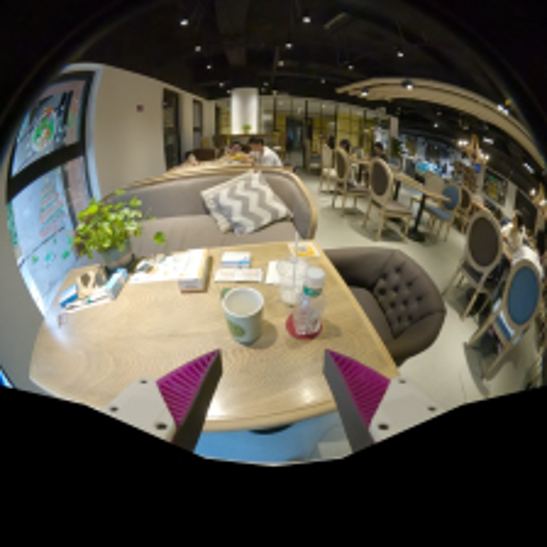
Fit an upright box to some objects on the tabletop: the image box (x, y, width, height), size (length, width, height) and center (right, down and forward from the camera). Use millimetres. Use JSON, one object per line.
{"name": "white paper cup", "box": [222, 288, 42, 56], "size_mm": [92, 85, 97], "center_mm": [-70, 98, 465]}

